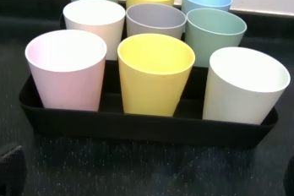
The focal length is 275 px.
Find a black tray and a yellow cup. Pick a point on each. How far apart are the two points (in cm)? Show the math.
Black tray: at (147, 132), depth ~ 28.2 cm
Yellow cup: at (155, 73), depth ~ 24.3 cm
Offset in the image plane ~ 5.9 cm
Depth offset = 28.2 - 24.3 = 3.9 cm
Distance = sqrt(offset in the image plane**2 + depth offset**2) = sqrt(5.9**2 + 3.9**2) = 7.1 cm
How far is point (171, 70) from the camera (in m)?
0.303
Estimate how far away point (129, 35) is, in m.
0.338
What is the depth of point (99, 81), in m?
0.276
